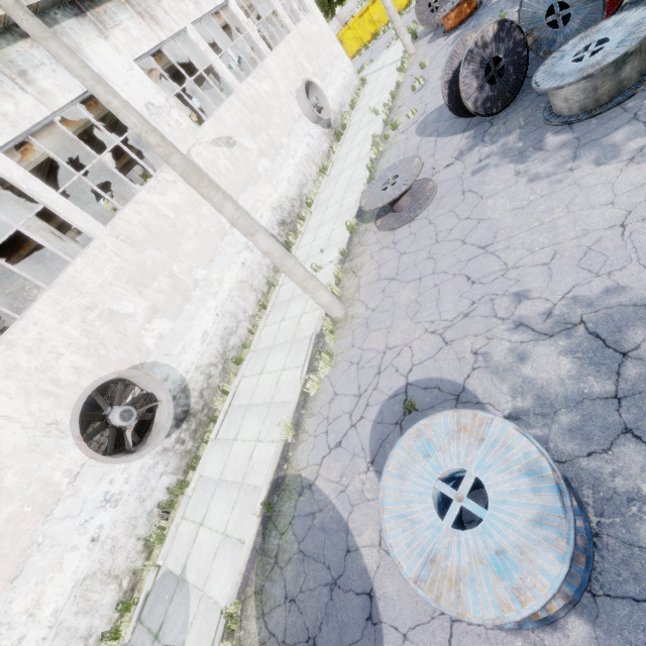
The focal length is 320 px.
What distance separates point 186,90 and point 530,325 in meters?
33.5

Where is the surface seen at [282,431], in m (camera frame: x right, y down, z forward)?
(-0.91, 2.41, 7.18)

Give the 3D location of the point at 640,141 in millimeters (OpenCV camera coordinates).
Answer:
(5624, -3210, 5723)

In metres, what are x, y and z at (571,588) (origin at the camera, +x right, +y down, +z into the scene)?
(2.50, 2.67, 3.24)

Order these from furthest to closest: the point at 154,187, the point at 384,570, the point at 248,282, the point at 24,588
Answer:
the point at 248,282 > the point at 154,187 > the point at 24,588 > the point at 384,570

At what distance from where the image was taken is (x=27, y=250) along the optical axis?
64.8 ft

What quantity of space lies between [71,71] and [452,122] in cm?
1055

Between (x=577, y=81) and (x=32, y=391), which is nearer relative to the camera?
(x=577, y=81)

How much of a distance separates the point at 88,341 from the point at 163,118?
8079 mm

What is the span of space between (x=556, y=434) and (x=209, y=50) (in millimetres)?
17512

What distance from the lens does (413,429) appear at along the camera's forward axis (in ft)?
14.6

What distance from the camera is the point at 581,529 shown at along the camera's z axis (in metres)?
3.44

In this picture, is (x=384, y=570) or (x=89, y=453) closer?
(x=384, y=570)

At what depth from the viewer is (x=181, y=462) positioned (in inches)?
362

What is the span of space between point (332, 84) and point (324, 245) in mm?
15034

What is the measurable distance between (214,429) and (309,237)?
8.19m

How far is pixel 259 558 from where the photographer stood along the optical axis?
598 centimetres

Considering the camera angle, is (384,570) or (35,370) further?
(35,370)

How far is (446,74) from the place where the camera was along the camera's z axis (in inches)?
360

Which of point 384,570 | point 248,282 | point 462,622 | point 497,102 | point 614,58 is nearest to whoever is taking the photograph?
point 462,622

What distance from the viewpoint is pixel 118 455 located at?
26.6ft

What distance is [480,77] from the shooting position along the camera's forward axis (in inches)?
340

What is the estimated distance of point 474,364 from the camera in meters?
5.37
